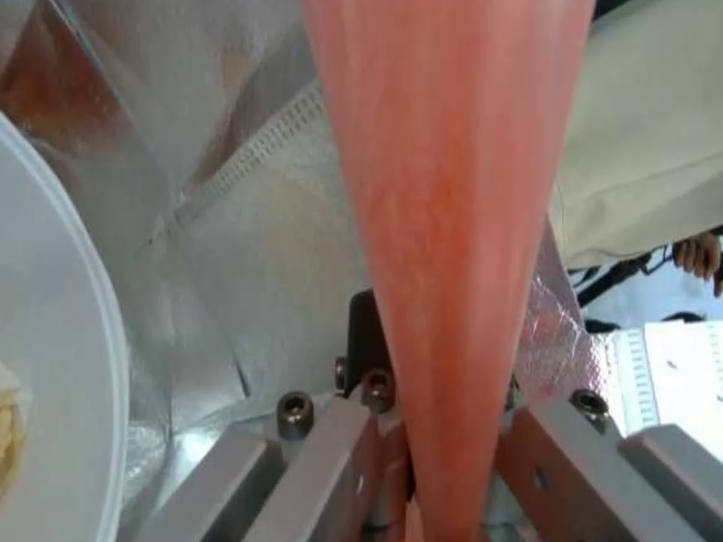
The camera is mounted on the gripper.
[INFO] estimated depth of the surface at column 51, row 227: 219 millimeters
[INFO] the surface at column 138, row 190 camera distance: 259 millimeters
[INFO] range to the surface at column 17, row 428: 225 millimeters
[INFO] closer to viewer the white bowl located at column 22, row 389 vs the surface at column 152, row 321: The white bowl located at column 22, row 389
[INFO] closer to camera (the surface at column 698, row 50 vs the surface at column 92, row 165): The surface at column 92, row 165
